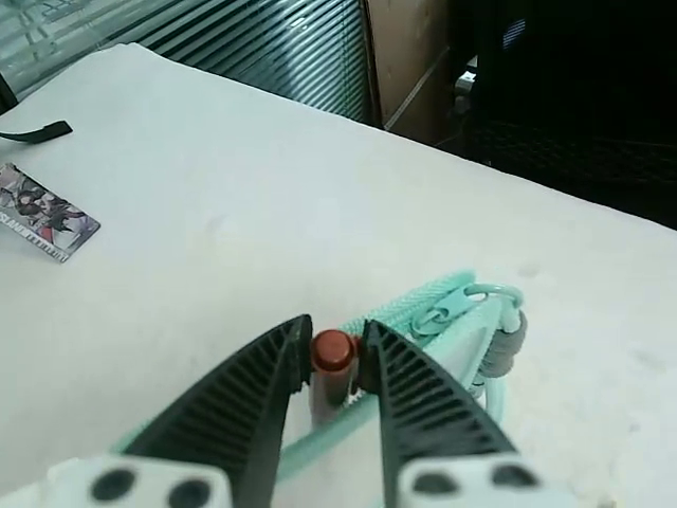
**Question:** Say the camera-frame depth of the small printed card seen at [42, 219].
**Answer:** Approximately 44.1 cm.

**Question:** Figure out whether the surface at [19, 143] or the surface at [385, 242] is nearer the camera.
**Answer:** The surface at [385, 242].

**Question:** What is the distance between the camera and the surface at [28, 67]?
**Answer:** Approximately 63.3 cm.

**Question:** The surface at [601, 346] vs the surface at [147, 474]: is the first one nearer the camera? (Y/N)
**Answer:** N.

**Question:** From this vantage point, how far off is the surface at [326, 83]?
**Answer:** Approximately 122.2 cm.

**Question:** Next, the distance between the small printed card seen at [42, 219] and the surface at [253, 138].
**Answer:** Approximately 23.2 cm.

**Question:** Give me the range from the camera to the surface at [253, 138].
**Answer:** Approximately 56.0 cm.

